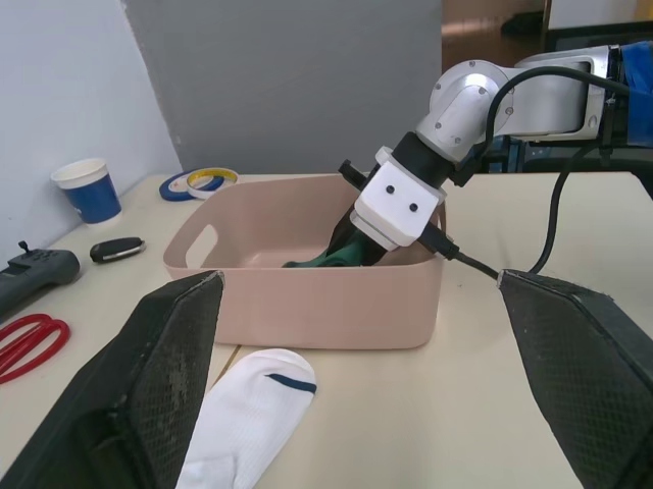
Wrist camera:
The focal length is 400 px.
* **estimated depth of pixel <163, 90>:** 77.0 cm
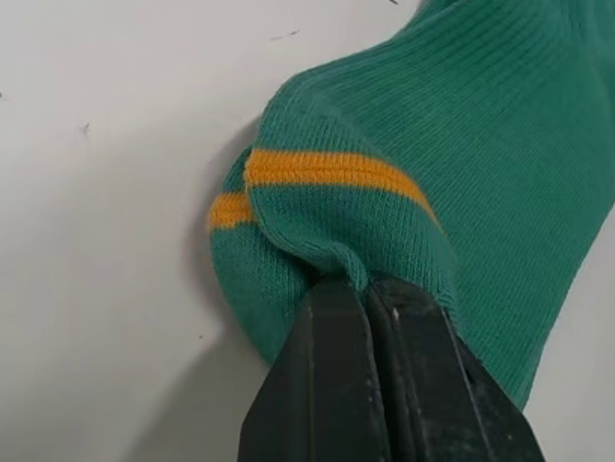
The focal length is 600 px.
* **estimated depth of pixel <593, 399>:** 14.0 cm
